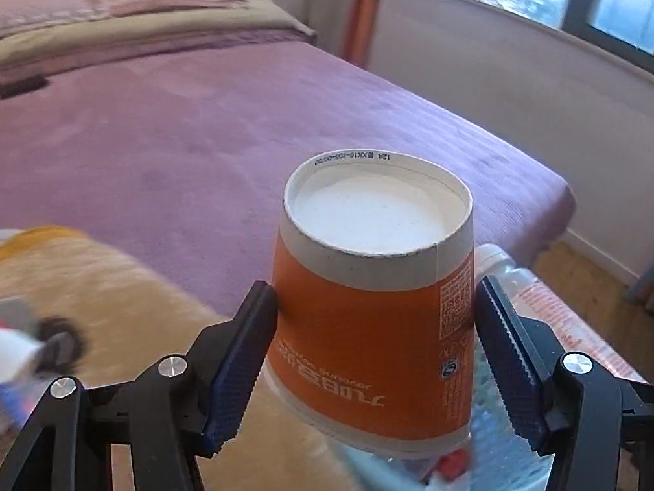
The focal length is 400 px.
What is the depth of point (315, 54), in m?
1.62
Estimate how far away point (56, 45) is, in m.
0.95
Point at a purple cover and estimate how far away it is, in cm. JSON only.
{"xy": [170, 146], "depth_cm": 79.0}
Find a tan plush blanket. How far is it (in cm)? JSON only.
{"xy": [131, 315], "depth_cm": 23.9}
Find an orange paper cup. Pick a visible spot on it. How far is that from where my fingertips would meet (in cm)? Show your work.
Where the fingertips would meet: at (377, 291), depth ≈ 13.1 cm
Orange paper cup: at (373, 329), depth ≈ 9.6 cm
Forward = object depth - fingertip depth = 9.6 - 13.1 = -3.5 cm
Right of the fingertips ≈ -0.1 cm
Down from the fingertips ≈ 0.1 cm
Distance = sqrt(forward^2 + right^2 + down^2) = sqrt((-3.5)^2 + (-0.1)^2 + 0.1^2) = 3.5 cm
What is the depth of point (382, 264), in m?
0.09
